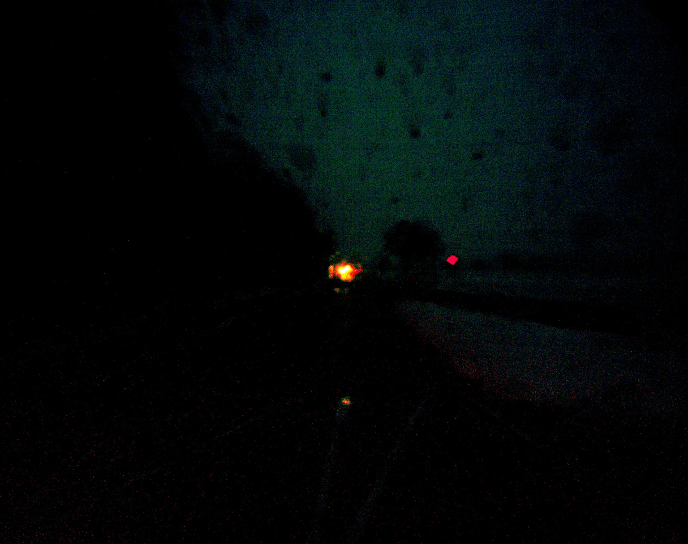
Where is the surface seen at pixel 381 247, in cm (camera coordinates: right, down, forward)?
(672, -498, 4479)

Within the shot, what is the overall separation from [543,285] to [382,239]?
3221cm

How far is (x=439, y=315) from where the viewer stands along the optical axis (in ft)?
25.7

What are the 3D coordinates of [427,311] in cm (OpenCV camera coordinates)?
(295, 132, 868)

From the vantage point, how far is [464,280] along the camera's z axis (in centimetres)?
2249

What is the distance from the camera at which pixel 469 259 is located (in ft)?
60.4

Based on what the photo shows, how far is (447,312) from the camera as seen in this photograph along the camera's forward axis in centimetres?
835

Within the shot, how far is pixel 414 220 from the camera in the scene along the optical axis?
33959 mm

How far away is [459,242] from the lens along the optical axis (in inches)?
736

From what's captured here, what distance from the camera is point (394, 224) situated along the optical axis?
4005 cm

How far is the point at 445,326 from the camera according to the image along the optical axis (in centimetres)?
636

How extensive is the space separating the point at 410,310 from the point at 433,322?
2053 millimetres

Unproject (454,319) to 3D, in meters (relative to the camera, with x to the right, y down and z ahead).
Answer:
(3.16, 1.32, 7.04)

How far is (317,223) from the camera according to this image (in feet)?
156
